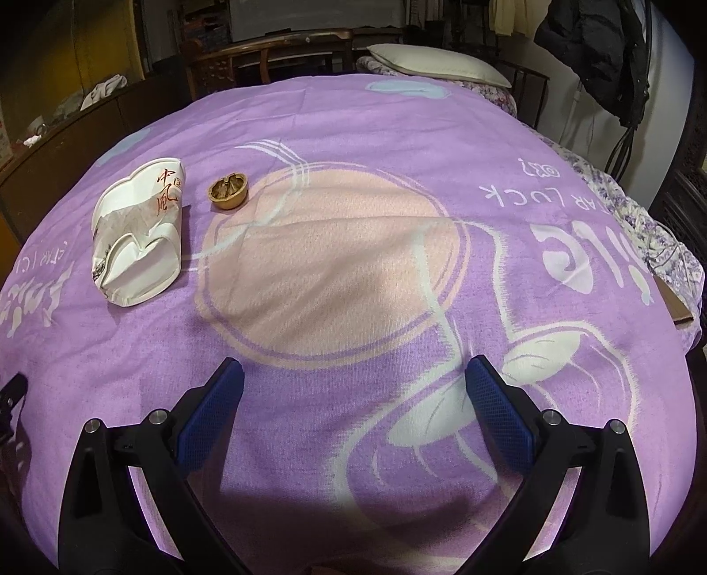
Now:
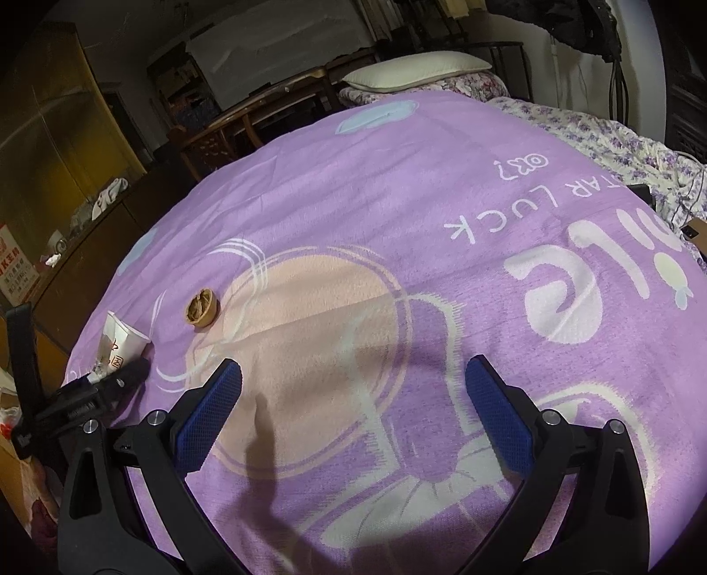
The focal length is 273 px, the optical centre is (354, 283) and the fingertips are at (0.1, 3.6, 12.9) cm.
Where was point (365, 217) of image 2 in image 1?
[412, 158]
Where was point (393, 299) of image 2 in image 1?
[451, 220]
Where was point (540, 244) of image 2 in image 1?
[551, 224]
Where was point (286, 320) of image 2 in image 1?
[338, 214]
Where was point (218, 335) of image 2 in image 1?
[249, 217]
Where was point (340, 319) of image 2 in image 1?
[403, 224]
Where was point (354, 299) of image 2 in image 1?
[409, 213]
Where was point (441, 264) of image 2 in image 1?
[482, 209]
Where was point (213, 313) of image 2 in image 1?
[242, 198]
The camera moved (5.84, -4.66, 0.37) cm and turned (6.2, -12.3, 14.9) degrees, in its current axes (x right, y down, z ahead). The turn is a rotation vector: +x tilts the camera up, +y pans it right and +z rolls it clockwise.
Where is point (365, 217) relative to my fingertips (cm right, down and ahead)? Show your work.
Match in image 1: (412, 158)
Lens distortion: small
With the camera's turn undone = (412, 158) rotated by (-6.2, 12.3, -14.9) degrees = (440, 168)
Disparity in x = 440 - 365 = 75 px
Pixels from centre = 440 - 354 = 86 px
Depth = (focal length * move right - pixels from centre * move ahead) / disparity = (273 * 5.84 - 86 * 0.37) / 75 = (1594.32 - 31.82) / 75 = 1562.5 / 75 = 20.8 cm
Right of the camera = (x - centre x) * depth / focal length = (365 - 354) * 20.8 / 273 = 0.8 cm
Down from the camera = (y - centre y) * depth / focal length = (217 - 283) * 20.8 / 273 = -5.0 cm
From the fingertips = (right, down, depth) - fingertips = (0.8, -5.0, 20.8) - (0.1, 3.6, 12.9) = (0.7, -8.6, 7.9) cm
Between the fingers? no
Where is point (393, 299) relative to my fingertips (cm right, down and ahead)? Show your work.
Match in image 1: (451, 220)
Lens distortion: small
With the camera's turn undone = (451, 220) rotated by (-6.2, 12.3, -14.9) degrees = (501, 213)
Disparity in x = 501 - 393 = 108 px
Pixels from centre = 501 - 354 = 147 px
Depth = (focal length * move right - pixels from centre * move ahead) / disparity = (273 * 5.84 - 147 * 0.37) / 108 = (1594.32 - 54.39) / 108 = 1539.93 / 108 = 14.3 cm
Right of the camera = (x - centre x) * depth / focal length = (393 - 354) * 14.3 / 273 = 2.0 cm
Down from the camera = (y - centre y) * depth / focal length = (299 - 283) * 14.3 / 273 = 0.8 cm
From the fingertips = (right, down, depth) - fingertips = (2.0, 0.8, 14.3) - (0.1, 3.6, 12.9) = (1.9, -2.8, 1.4) cm
Between the fingers? no
